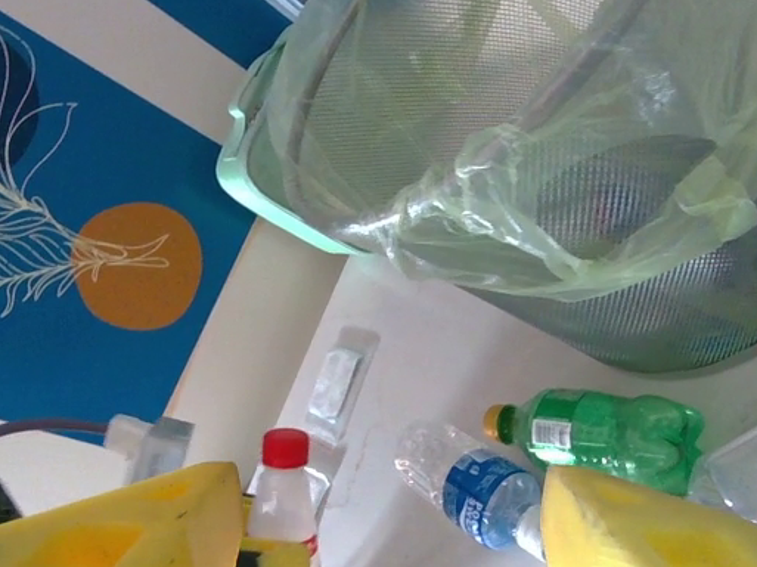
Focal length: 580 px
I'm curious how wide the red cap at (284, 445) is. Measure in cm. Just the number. 2.7
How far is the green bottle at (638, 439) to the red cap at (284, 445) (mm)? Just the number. 222
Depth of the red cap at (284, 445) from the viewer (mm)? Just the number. 360
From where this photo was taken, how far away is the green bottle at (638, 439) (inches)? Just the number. 14.3
